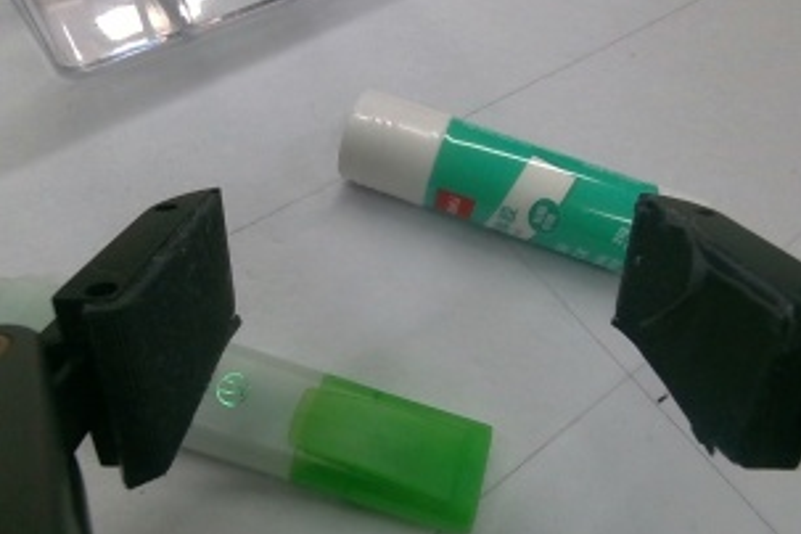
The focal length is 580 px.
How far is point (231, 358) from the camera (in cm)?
12.7
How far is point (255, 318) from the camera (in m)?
0.146
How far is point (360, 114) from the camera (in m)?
0.150
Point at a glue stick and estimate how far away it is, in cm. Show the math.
Position in the image: (421, 157)
Endpoints: (480, 222), (508, 137)
Span in pixels = sqrt((508 - 480)^2 + (222 - 137)^2) = 89 px
True span: about 2.3 cm
Depth = focal length * true span / span in pixels = 580 * 2.3 / 89 = 15.0 cm
